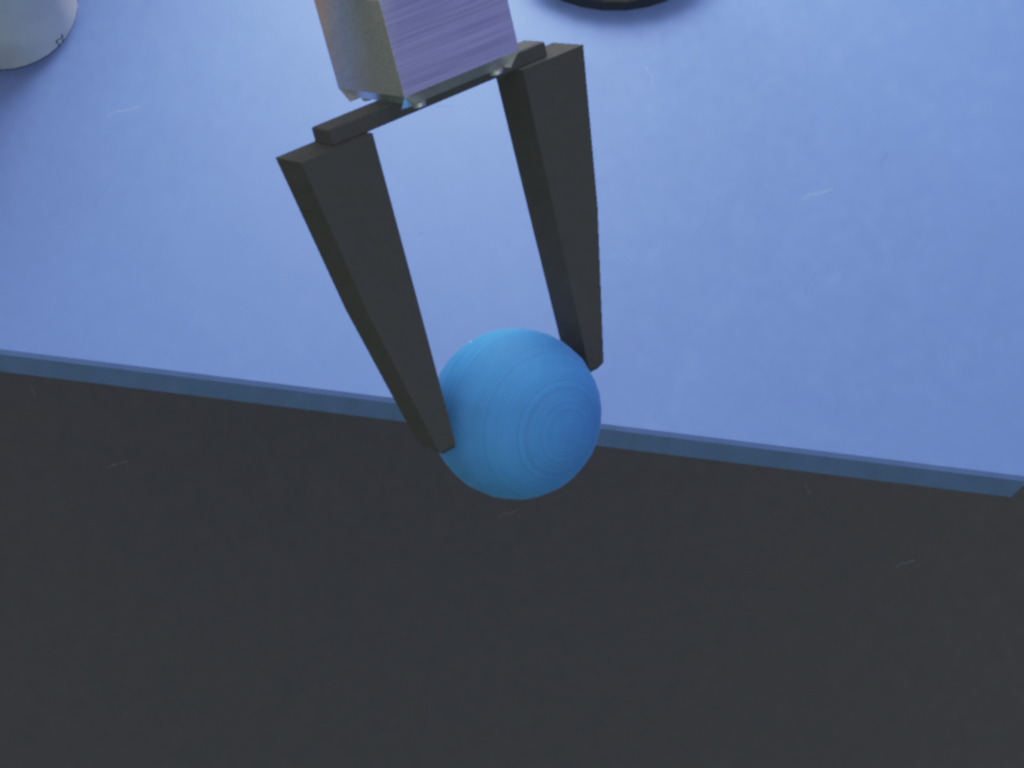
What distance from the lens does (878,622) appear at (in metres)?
1.41

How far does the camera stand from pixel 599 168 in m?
0.82

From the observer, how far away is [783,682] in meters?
1.39

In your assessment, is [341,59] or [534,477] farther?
[534,477]

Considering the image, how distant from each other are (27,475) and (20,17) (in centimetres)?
73.1

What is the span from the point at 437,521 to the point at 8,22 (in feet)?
2.42

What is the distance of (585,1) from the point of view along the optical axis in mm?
842

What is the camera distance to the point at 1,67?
0.82 metres

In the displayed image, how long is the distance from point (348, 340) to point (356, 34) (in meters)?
0.26

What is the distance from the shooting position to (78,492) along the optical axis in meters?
1.44

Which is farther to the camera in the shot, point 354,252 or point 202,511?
point 202,511

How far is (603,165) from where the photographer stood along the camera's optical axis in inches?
32.18

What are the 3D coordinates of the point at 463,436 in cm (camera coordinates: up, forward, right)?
(-2.0, 59.1, -1.8)

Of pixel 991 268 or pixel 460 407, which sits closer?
pixel 460 407

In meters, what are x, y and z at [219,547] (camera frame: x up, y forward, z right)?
(-0.147, 1.424, -0.263)

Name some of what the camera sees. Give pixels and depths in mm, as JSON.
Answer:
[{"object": "ball", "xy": [519, 413], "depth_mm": 584}]

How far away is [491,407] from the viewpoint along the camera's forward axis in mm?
585

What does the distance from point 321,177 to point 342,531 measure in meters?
0.92
